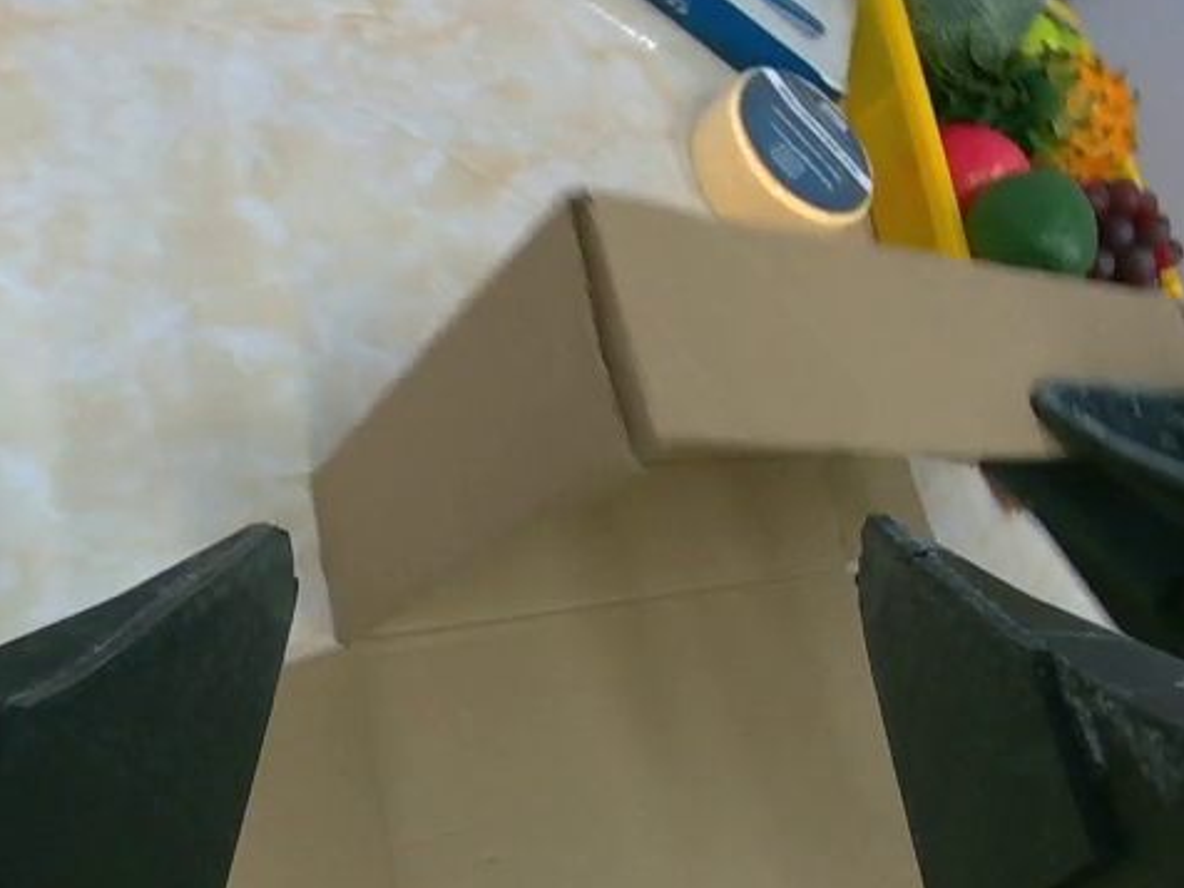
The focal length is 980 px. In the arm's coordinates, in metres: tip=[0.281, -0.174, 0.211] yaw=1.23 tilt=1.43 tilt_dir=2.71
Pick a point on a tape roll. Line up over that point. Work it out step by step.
Tape roll: at (782, 157)
Going straight down, the gripper lands at: (247, 766)
Gap right in the picture ≈ 0.215 m
Gap up in the picture ≈ 0.324 m
Picture right, in the arm's axes = (cos(yaw), sin(yaw)) = (cos(1.23), sin(1.23)) = (0.334, 0.942)
Picture up, in the arm's axes = (-sin(yaw), cos(yaw)) = (-0.942, 0.334)
Move = gap right × picture right + gap up × picture up = 0.215 × (0.334, 0.942) + 0.324 × (-0.942, 0.334) = (-0.233, 0.311) m
New position = tip + move = (0.281, -0.174) + (-0.233, 0.311) = (0.048, 0.137) m
Distance to move = √((-0.233)² + 0.311²) = 0.389 m
Already lined up (within 0.02 m)? 0.389 ≥ 0.02, so no
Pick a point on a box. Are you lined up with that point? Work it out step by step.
Box: at (583, 777)
Going straight down, the gripper lands at: (247, 766)
Gap right in the picture ≈ 0.121 m
Gap up in the picture ≈ 0.009 m
Picture right, in the arm's axes = (cos(yaw), sin(yaw)) = (cos(1.23), sin(1.23)) = (0.334, 0.942)
Picture up, in the arm's axes = (-sin(yaw), cos(yaw)) = (-0.942, 0.334)
Move = gap right × picture right + gap up × picture up = 0.121 × (0.334, 0.942) + 0.009 × (-0.942, 0.334) = (0.032, 0.117) m
New position = tip + move = (0.281, -0.174) + (0.032, 0.117) = (0.313, -0.057) m
Distance to move = √(0.032² + 0.117²) = 0.121 m
Lined up (within 0.02 m)? 0.121 ≥ 0.02, so no
